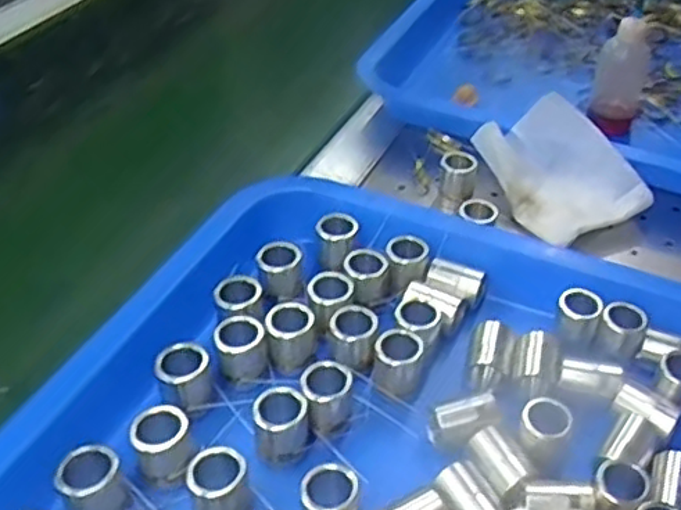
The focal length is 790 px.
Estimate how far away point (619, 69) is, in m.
0.566
